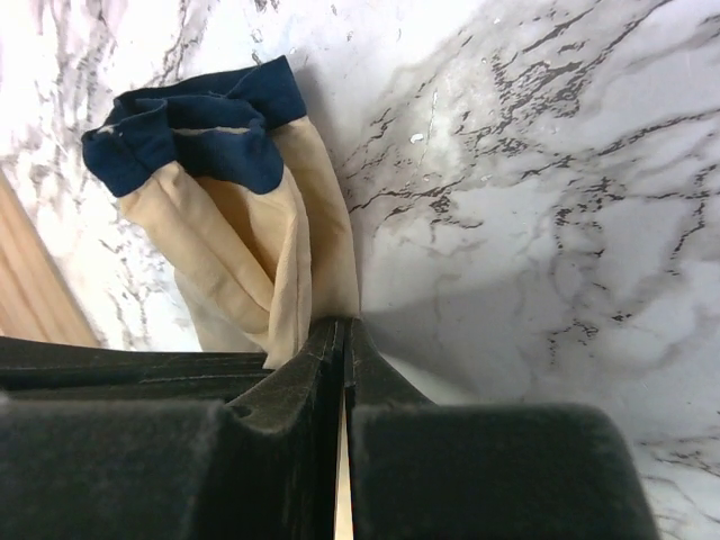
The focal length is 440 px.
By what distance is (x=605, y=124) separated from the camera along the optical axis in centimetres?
8.6

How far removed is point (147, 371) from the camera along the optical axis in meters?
0.109

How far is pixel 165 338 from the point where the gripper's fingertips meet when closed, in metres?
0.154

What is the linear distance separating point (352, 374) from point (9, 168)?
1.143 feet

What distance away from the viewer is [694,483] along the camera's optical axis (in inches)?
3.99

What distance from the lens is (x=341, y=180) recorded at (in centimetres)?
13.2

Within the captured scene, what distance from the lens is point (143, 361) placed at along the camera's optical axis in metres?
0.112

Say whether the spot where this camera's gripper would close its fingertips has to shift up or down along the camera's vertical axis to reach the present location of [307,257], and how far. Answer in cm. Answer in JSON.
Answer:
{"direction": "up", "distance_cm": 2.4}

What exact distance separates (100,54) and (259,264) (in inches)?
5.18

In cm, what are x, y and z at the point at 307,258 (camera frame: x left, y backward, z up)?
(1.6, -12.7, 0.4)

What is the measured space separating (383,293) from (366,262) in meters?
0.011

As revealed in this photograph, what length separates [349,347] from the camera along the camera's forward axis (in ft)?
0.374

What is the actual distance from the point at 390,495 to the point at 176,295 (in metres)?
0.221

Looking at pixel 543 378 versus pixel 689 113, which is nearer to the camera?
pixel 689 113

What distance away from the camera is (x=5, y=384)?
0.316ft

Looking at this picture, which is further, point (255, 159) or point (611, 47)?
point (255, 159)

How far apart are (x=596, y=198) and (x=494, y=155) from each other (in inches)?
0.95

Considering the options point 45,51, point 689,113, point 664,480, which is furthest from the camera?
point 45,51

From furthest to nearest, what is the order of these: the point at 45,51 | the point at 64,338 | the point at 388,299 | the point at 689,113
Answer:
the point at 64,338 → the point at 45,51 → the point at 388,299 → the point at 689,113

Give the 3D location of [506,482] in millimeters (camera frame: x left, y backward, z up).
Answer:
(-10, -29, -14)

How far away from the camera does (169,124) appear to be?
0.123 metres

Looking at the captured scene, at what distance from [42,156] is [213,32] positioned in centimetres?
19.7

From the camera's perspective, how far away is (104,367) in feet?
0.349

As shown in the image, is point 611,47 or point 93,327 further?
point 93,327

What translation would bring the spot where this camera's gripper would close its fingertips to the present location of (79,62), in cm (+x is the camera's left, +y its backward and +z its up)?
(12.5, -5.1, 11.6)

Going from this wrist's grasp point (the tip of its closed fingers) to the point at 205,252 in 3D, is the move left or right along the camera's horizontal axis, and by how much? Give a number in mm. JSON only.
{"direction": "left", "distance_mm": 41}

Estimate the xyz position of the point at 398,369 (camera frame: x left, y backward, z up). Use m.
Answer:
(-0.012, -0.147, -0.032)
